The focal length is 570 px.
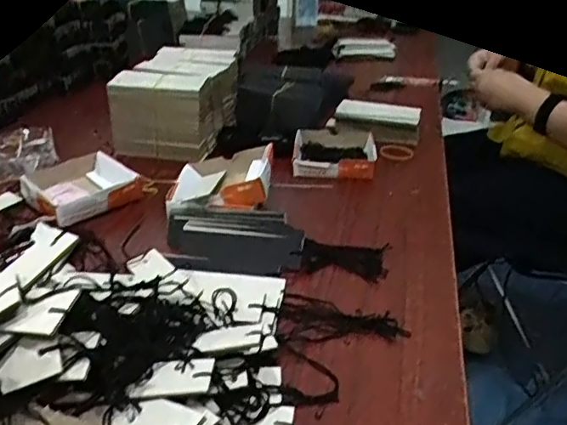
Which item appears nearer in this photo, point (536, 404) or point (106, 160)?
point (106, 160)

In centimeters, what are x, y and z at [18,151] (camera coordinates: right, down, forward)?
(-37.4, -8.6, 80.1)

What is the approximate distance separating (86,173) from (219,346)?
449 millimetres

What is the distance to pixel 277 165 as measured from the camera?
2.772 feet

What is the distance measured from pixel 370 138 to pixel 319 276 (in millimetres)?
391

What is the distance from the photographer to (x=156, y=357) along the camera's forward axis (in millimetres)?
396

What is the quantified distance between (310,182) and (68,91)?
22.43 inches

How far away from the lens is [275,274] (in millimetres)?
579

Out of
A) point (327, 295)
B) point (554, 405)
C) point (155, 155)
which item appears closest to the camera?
point (327, 295)

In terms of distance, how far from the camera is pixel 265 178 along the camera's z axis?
0.661 metres

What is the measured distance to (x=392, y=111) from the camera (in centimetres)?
104.2

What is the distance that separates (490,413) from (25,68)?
1.226m

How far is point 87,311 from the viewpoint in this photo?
379 millimetres

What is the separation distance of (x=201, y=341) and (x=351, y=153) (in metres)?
0.507

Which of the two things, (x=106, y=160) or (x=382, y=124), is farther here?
(x=382, y=124)

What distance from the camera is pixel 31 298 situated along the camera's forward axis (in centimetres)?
35.0

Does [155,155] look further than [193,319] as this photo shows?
Yes

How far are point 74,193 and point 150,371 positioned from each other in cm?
41.8

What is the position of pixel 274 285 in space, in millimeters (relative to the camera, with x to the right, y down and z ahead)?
(-8, 70, 545)

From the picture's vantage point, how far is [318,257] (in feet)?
2.009

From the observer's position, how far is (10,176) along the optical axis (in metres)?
0.757

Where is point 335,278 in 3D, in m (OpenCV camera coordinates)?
(0.053, 0.068, 0.583)

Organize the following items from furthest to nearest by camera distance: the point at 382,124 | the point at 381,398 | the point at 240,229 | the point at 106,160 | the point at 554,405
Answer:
1. the point at 554,405
2. the point at 382,124
3. the point at 106,160
4. the point at 240,229
5. the point at 381,398
